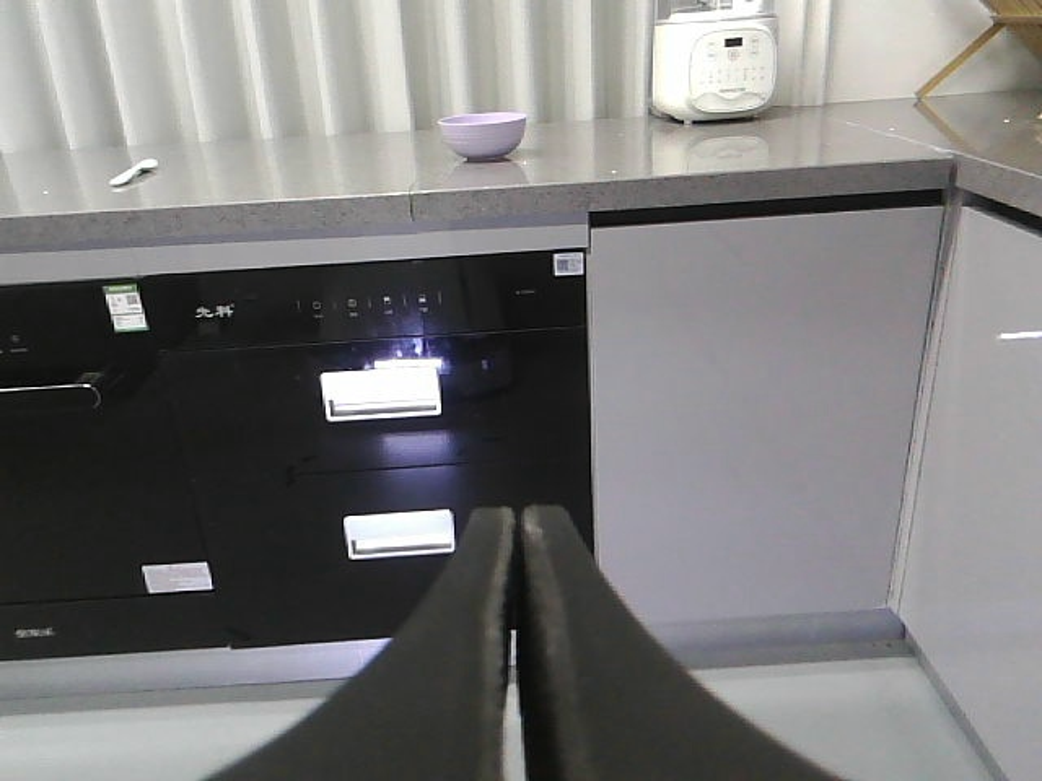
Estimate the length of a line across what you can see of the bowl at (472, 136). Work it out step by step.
Physical size ≈ 11.4 cm
Edge pixels: (443, 136), (521, 136)
Size in the image = 521 - 443 = 78 px
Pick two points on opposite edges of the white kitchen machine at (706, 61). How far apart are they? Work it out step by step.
Physical size ≈ 21.3 cm
Edge pixels: (653, 61), (775, 61)
Size in the image = 775 - 653 = 122 px
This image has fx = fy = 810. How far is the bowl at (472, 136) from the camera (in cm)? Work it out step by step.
Depth = focal length * physical size / size in the image = 810 * 11.4 / 78 = 118.4 cm
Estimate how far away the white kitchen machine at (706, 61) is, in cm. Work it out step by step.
Depth = focal length * physical size / size in the image = 810 * 21.3 / 122 = 141.4 cm
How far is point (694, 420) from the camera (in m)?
1.173
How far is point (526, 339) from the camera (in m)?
1.116
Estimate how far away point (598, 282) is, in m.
1.082
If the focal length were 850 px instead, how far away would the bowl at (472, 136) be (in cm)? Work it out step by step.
Depth = focal length * physical size / size in the image = 850 * 11.4 / 78 = 124.2 cm
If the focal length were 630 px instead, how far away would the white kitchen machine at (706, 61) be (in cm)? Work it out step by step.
Depth = focal length * physical size / size in the image = 630 * 21.3 / 122 = 110.0 cm
